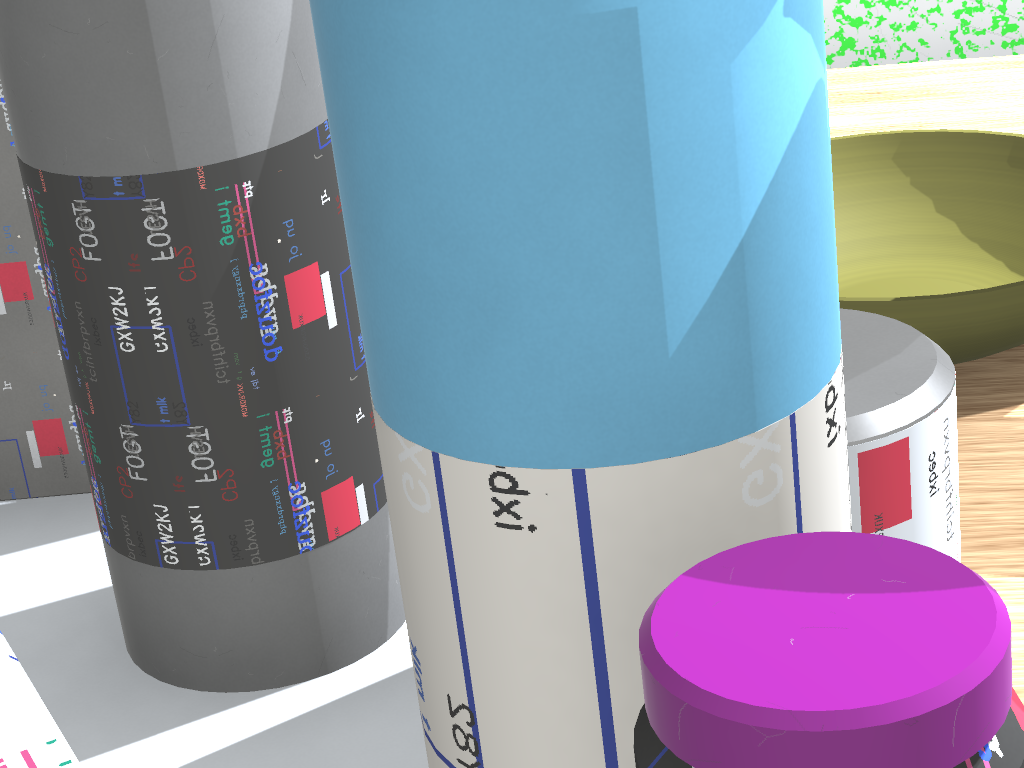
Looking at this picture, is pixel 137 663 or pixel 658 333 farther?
pixel 137 663

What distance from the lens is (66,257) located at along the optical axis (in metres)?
0.551

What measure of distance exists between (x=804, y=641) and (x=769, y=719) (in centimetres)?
1.9

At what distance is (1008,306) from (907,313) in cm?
3.4

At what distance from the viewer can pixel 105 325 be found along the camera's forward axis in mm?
553

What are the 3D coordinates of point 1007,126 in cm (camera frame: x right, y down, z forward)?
(22.9, -11.9, 96.9)

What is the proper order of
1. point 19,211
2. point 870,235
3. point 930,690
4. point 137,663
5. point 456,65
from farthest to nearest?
point 870,235, point 19,211, point 137,663, point 456,65, point 930,690

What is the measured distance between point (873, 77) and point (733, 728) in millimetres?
809

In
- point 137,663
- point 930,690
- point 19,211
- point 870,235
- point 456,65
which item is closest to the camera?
point 930,690

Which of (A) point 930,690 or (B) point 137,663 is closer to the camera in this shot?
(A) point 930,690

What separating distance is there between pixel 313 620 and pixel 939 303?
0.768ft

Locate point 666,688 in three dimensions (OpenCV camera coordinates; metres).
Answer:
(0.022, 0.044, 0.303)

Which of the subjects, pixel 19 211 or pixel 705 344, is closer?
pixel 705 344

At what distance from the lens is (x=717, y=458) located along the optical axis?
355 millimetres

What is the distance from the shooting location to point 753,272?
13.64 inches

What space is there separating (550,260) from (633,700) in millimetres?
84

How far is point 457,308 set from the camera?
34.7cm

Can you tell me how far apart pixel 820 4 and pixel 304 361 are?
24.3 cm

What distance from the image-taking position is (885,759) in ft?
0.955

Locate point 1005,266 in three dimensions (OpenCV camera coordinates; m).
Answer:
(0.188, -0.045, 0.798)

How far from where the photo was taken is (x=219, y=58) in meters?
0.523

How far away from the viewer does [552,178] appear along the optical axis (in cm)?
33.1

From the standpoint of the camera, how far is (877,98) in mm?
1030
